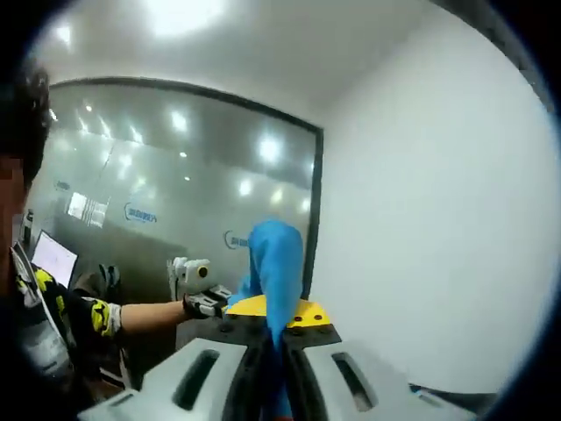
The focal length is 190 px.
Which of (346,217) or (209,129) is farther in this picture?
(209,129)

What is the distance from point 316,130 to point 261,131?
513 mm

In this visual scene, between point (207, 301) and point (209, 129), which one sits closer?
point (207, 301)

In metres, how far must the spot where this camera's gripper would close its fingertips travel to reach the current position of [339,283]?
0.897

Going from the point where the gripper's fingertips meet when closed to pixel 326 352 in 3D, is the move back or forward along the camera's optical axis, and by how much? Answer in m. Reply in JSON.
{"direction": "back", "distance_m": 0.078}

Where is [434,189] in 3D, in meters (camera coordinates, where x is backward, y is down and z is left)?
(-0.512, -0.074, -0.584)

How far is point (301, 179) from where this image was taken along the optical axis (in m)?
1.327

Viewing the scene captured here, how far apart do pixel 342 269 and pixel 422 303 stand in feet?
1.643

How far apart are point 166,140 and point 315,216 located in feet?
3.748

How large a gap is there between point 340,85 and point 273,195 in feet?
3.255

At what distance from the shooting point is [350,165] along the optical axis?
1.055 meters

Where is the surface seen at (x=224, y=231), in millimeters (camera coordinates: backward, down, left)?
(-1047, 126, 313)

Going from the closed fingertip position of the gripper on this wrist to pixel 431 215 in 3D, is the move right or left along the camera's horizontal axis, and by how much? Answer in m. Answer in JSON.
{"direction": "right", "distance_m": 0.549}

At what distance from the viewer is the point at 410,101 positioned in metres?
0.631

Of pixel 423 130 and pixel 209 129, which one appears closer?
pixel 423 130

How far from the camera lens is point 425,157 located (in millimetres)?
562

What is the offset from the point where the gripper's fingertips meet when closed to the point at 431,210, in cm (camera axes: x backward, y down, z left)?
(-38.5, -5.0, -55.2)

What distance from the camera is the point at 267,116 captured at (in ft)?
4.393

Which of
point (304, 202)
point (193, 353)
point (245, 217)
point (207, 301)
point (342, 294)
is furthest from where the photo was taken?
point (304, 202)

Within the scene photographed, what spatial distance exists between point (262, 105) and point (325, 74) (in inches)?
22.28

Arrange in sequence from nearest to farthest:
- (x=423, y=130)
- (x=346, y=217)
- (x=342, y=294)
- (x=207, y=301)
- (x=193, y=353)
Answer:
(x=193, y=353), (x=207, y=301), (x=423, y=130), (x=342, y=294), (x=346, y=217)

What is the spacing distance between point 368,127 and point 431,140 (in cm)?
46.5

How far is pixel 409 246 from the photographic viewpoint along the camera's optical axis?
57.9cm

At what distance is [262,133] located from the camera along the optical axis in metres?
1.286

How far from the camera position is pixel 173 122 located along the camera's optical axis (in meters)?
1.034

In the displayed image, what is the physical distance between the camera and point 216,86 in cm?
115.6

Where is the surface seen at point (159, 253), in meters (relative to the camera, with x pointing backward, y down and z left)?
(-0.877, 0.246, 0.672)
